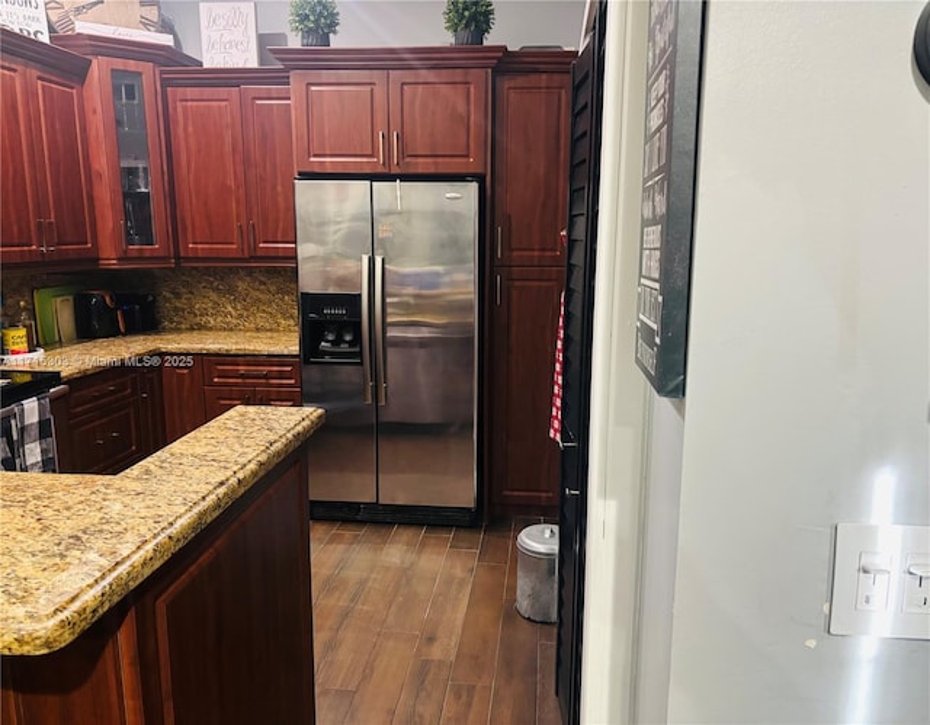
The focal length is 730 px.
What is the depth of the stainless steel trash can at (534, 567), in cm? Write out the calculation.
Opposite edges: (537, 523), (536, 623)
True span ≈ 38.1 cm
Apparent span = √((537 − 536)² + (623 − 523)²) = 100 px
Depth = focal length × true span / apparent span = 730 × 38.1 / 100 = 278.1 cm
